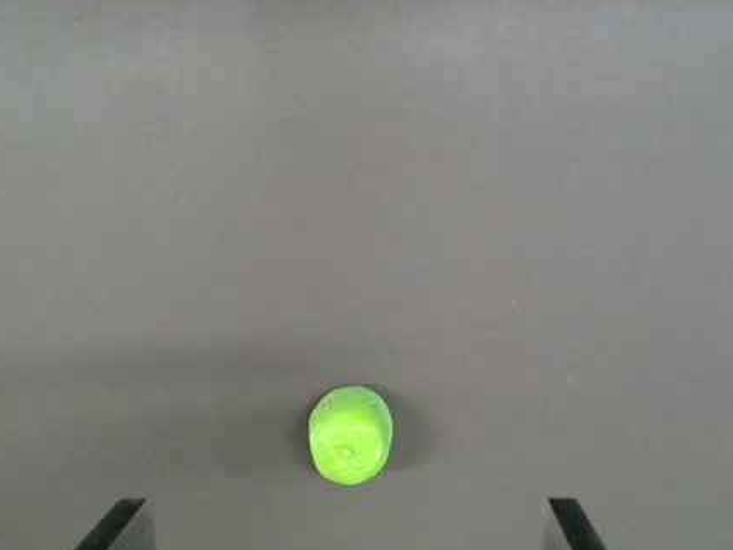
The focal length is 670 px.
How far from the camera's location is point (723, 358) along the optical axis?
0.57 m

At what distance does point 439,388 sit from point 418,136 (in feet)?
0.72

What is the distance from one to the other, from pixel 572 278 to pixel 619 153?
0.11 m

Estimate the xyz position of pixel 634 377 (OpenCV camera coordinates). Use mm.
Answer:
(237, 91, 578)

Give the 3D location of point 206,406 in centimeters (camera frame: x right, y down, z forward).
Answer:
(-14.4, 11.9, 59.9)

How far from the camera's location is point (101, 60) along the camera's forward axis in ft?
1.78

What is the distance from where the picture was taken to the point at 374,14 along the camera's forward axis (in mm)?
527

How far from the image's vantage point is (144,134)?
1.813 feet

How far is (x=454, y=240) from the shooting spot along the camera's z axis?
56.0 cm

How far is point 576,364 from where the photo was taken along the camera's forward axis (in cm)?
57.7

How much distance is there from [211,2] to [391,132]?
6.89 inches

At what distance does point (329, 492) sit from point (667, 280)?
35.5 centimetres

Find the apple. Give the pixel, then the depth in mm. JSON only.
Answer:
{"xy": [351, 436], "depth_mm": 531}

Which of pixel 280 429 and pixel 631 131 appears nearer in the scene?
pixel 631 131

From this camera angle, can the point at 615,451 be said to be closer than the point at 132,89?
No

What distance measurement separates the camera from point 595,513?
1.986ft

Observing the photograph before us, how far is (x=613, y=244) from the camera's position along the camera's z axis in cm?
55.5
